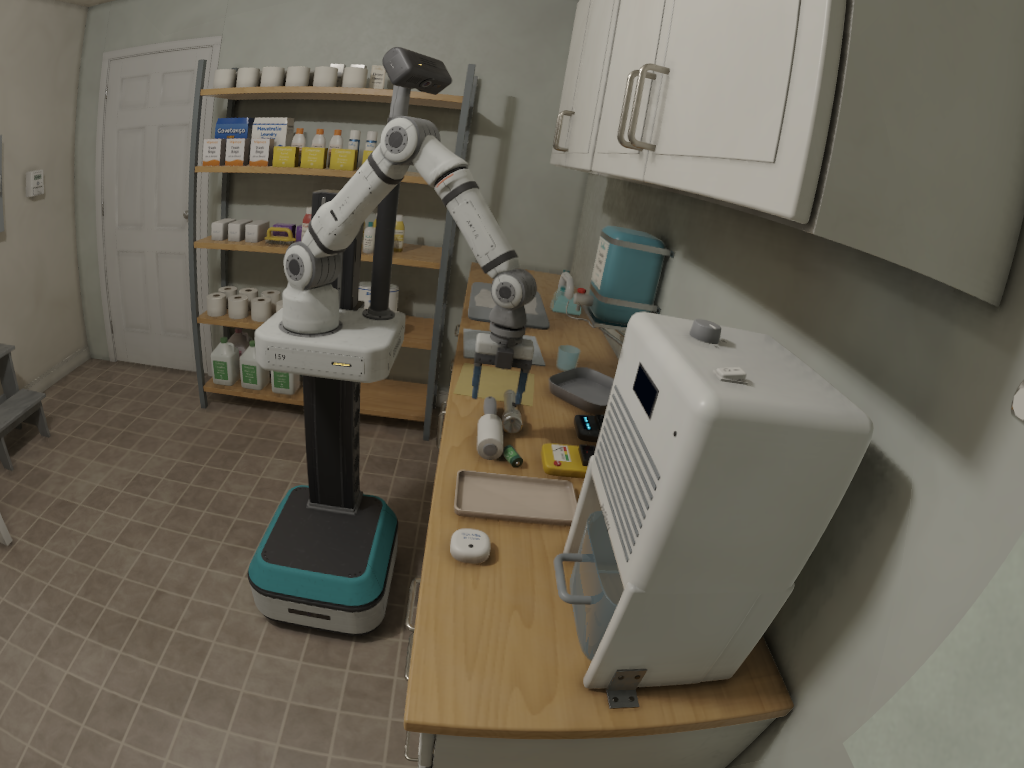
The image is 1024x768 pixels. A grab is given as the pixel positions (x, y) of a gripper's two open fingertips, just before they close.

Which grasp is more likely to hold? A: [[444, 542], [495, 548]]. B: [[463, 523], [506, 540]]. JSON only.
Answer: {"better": "A", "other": "misses"}

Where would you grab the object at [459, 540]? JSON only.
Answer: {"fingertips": [[444, 545], [495, 553]]}

